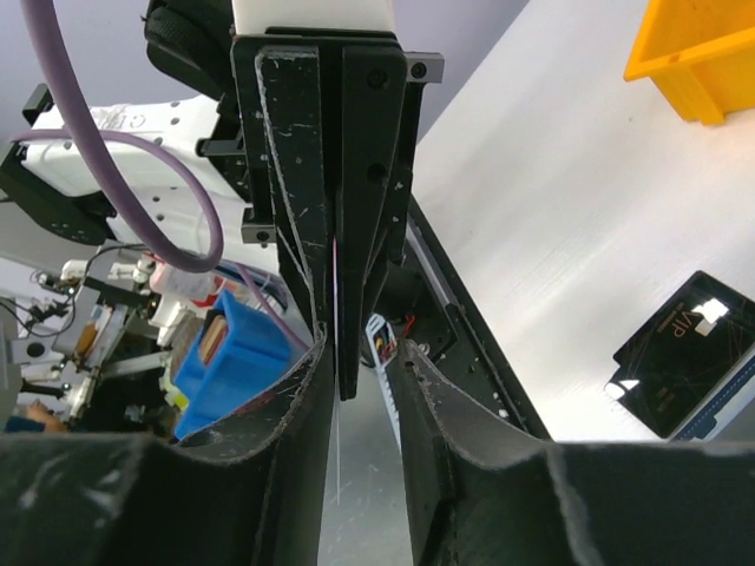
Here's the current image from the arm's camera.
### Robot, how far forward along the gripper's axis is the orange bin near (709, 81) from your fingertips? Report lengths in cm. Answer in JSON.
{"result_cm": 22.6}

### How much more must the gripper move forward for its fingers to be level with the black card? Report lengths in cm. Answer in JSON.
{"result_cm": 8.6}

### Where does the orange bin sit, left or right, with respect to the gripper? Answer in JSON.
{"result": "right"}

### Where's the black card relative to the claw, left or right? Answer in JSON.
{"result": "right"}

